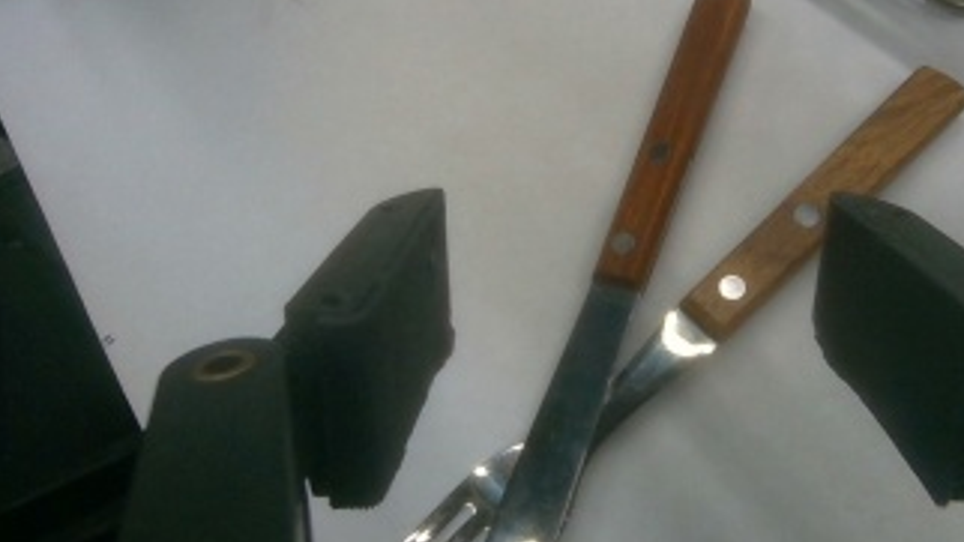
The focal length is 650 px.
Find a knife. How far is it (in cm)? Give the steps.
Pixel: (558, 438)
Edges: (601, 263), (648, 281)
Apparent size = √((648 - 601)² + (281 - 263)²) = 50 px
Physical size ≈ 1.2 cm
Distance = focal length × physical size / apparent size = 650 × 1.2 / 50 = 15.6 cm
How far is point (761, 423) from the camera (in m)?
0.149
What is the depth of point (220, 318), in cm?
17.0
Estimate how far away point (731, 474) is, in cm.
14.4
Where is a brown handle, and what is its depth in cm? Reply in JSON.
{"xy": [911, 118], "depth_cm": 16.9}
